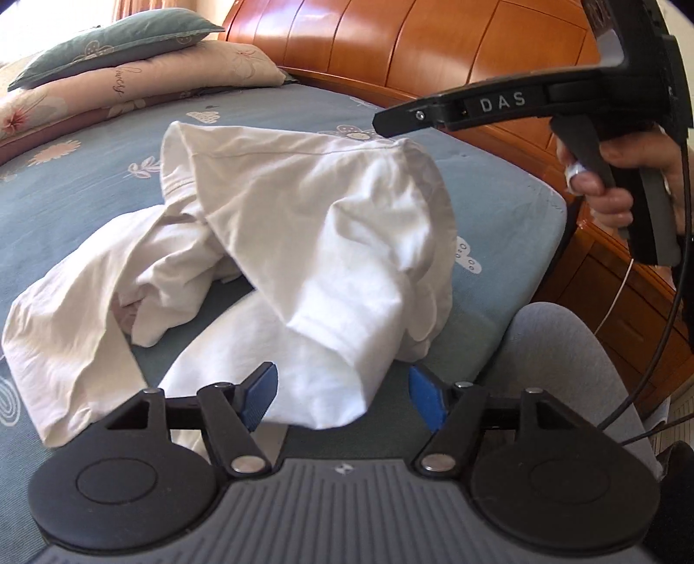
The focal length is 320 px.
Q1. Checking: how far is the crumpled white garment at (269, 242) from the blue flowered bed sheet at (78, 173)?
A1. 49.0 cm

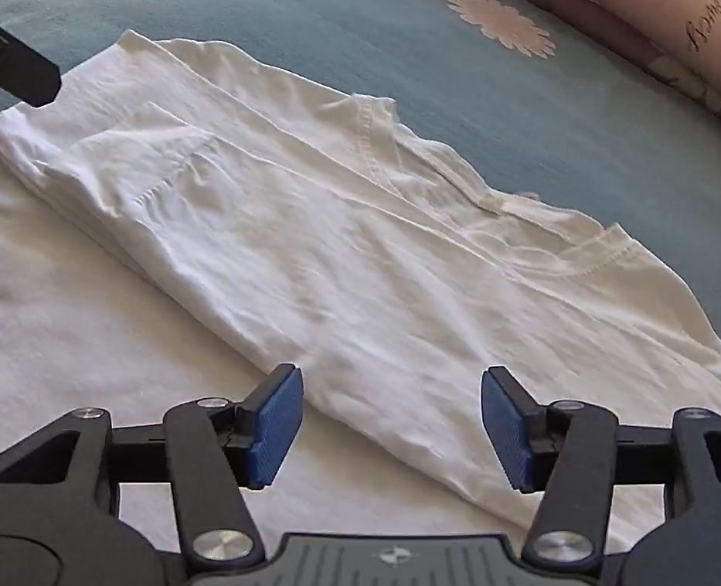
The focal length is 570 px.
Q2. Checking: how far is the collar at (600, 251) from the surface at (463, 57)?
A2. 25.6 cm

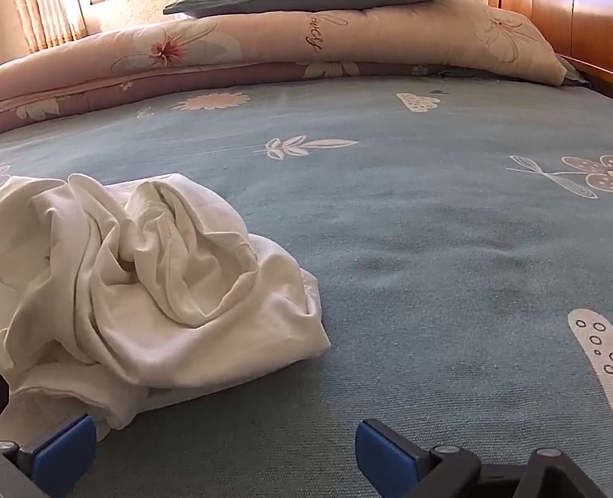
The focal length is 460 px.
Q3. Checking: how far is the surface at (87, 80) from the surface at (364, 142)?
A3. 79.8 cm

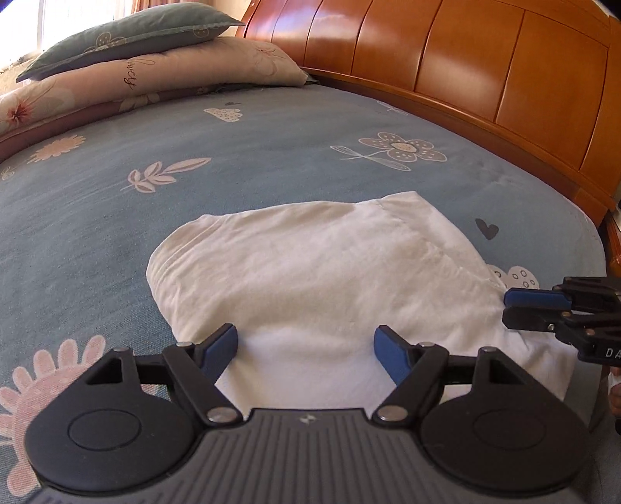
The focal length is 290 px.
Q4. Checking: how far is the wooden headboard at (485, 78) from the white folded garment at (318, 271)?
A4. 75.7 cm

